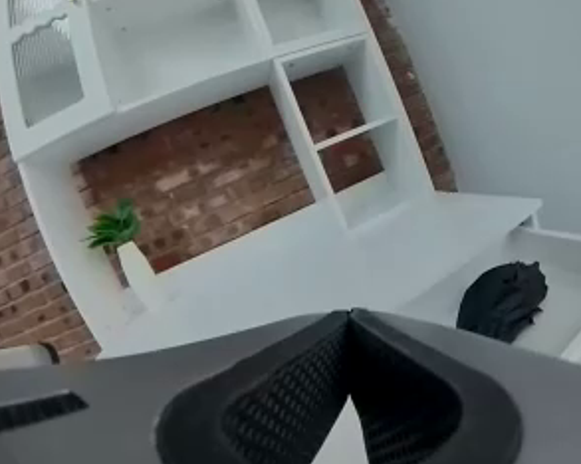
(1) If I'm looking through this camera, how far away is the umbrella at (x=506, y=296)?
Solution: Approximately 15.6 in.
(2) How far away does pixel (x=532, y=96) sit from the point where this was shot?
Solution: Approximately 23.7 in.
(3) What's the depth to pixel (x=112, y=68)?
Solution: Approximately 28.0 in.
